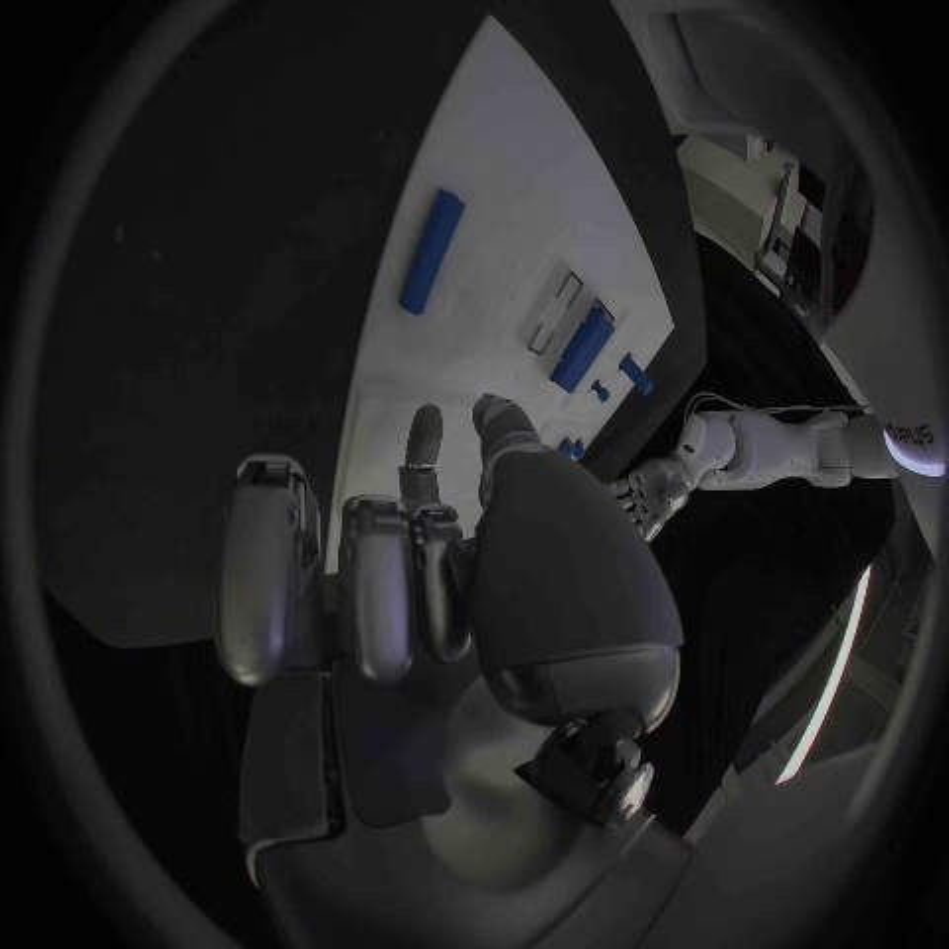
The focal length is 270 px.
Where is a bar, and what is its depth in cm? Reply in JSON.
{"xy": [431, 252], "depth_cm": 10.6}
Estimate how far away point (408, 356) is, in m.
0.15
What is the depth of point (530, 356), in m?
0.21
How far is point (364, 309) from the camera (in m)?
0.13
